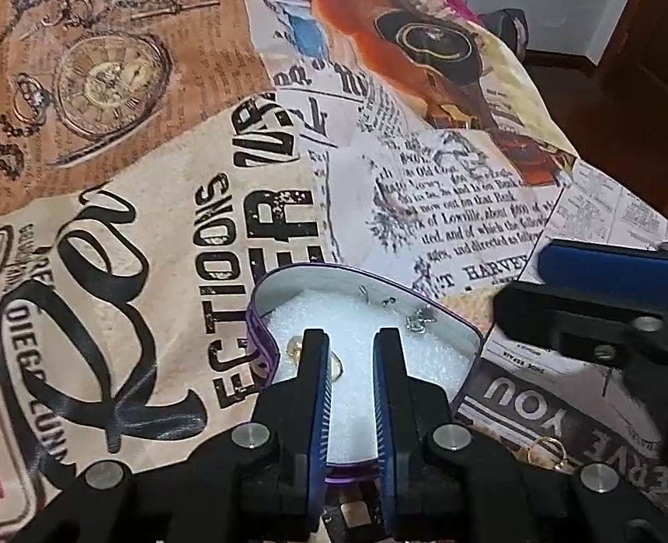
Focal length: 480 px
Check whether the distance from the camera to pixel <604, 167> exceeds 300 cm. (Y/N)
N
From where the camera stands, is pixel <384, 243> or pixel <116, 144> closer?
pixel <384, 243>
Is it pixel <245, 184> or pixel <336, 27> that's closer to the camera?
pixel <245, 184>
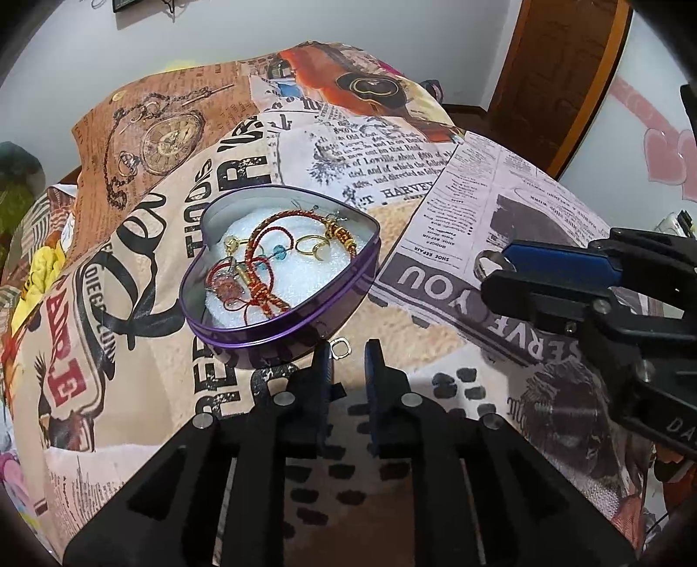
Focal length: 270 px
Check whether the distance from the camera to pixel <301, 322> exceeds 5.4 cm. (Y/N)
Y
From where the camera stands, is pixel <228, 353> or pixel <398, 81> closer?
pixel <228, 353>
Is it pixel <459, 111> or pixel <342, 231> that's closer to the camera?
pixel <342, 231>
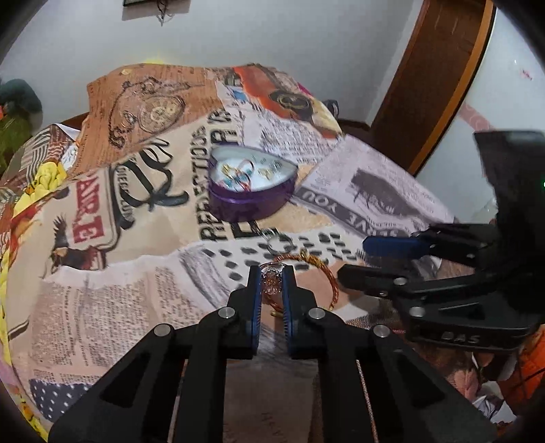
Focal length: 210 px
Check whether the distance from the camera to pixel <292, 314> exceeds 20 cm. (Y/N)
N
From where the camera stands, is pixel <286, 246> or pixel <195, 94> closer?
pixel <286, 246>
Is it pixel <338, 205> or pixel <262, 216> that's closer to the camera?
pixel <262, 216>
